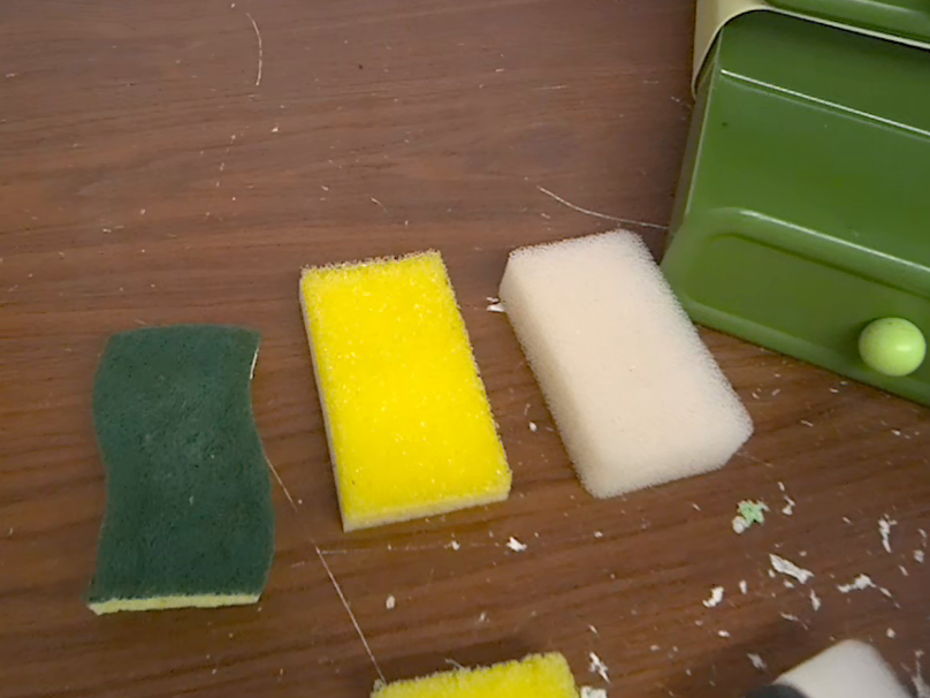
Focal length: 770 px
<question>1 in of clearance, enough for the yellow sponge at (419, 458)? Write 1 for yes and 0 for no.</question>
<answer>0</answer>
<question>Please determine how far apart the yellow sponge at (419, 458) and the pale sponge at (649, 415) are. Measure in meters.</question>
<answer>roughly 0.101 m</answer>
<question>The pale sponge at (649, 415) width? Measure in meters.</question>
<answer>roughly 0.077 m</answer>
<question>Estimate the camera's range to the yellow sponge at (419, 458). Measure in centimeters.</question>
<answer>roughly 31.7 cm</answer>
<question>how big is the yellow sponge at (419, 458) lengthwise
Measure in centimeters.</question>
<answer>roughly 11.1 cm</answer>
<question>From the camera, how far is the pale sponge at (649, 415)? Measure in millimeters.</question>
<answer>roughly 330 mm</answer>
